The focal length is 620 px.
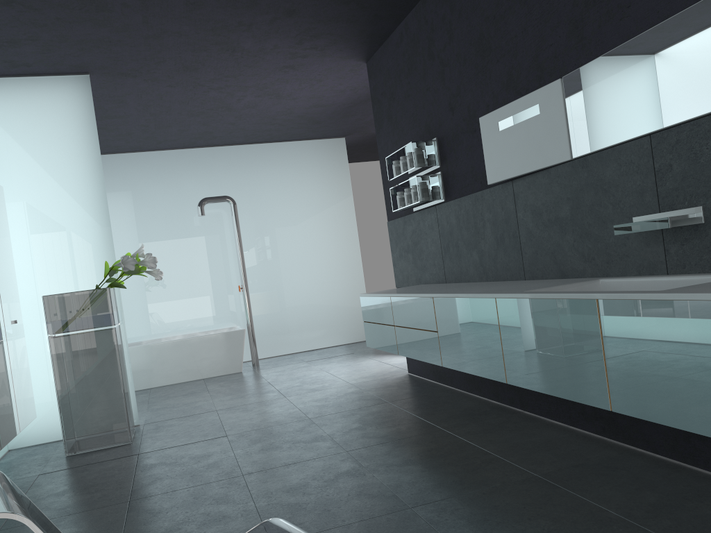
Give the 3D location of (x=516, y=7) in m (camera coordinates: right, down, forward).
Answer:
(1.15, -1.94, 4.40)

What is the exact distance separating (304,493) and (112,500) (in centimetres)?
142

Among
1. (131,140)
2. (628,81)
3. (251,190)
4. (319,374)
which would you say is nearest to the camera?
(628,81)

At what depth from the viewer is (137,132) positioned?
359 inches

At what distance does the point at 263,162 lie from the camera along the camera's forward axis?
35.7ft

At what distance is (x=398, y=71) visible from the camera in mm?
6535

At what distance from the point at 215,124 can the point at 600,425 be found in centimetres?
716

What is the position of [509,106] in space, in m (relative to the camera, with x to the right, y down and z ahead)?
(1.12, -1.27, 4.50)

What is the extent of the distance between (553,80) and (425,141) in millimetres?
1872

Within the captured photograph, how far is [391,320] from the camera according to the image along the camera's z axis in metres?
5.60

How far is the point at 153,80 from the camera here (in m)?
7.00

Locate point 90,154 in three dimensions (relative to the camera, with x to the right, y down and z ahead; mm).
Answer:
(-2798, -1326, 6503)

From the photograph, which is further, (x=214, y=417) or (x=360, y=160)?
(x=360, y=160)

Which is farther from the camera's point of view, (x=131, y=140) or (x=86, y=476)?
(x=131, y=140)

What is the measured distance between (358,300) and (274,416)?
5355mm

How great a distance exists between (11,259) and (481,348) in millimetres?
4444

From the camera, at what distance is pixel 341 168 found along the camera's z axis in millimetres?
11299

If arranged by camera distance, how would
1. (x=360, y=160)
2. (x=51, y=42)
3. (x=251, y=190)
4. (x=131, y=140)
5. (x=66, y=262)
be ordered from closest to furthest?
(x=51, y=42) < (x=66, y=262) < (x=131, y=140) < (x=251, y=190) < (x=360, y=160)

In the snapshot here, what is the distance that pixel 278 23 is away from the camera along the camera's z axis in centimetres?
591

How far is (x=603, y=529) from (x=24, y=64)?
636 cm

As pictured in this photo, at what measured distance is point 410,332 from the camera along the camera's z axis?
5190 mm

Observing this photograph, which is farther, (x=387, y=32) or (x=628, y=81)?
(x=387, y=32)

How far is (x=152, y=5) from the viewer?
5.21 m
